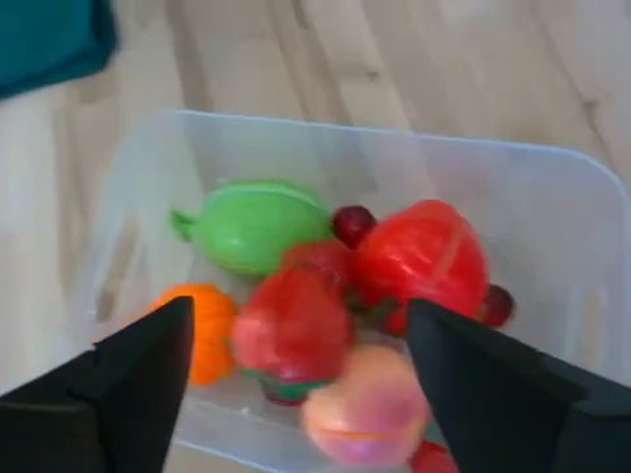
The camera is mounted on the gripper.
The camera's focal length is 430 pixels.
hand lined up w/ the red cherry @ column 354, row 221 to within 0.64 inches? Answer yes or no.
no

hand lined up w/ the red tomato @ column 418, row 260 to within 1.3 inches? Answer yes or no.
no

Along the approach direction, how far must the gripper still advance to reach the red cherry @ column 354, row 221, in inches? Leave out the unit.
4.3

